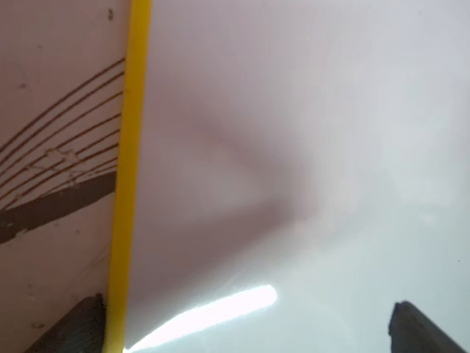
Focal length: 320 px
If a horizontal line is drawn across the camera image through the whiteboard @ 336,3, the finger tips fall below it.
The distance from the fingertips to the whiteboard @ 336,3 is 4.2 in.
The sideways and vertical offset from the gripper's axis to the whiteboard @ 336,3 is 1.3 in to the right and 3.0 in up.
